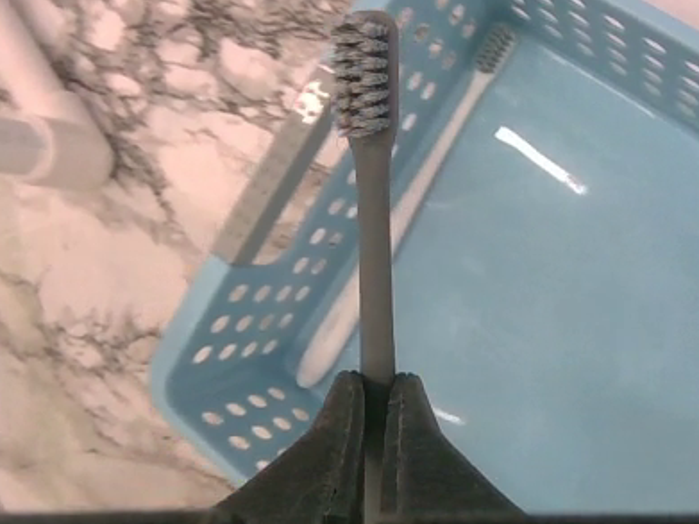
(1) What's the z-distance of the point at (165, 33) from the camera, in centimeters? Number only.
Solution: 37.4
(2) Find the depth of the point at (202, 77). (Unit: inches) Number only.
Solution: 14.3
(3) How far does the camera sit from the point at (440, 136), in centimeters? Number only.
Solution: 30.6
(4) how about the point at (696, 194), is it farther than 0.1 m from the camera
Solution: yes
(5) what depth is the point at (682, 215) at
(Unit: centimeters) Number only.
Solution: 26.8
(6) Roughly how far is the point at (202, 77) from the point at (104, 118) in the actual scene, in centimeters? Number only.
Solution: 6.4
